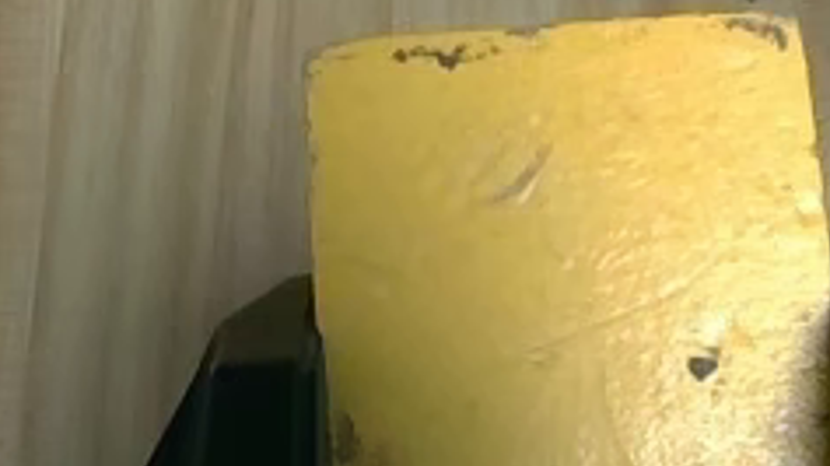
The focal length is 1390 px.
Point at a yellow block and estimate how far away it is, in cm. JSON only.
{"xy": [572, 250], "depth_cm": 11.0}
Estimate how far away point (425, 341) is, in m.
0.110
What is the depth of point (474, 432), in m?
0.108
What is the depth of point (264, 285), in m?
0.232
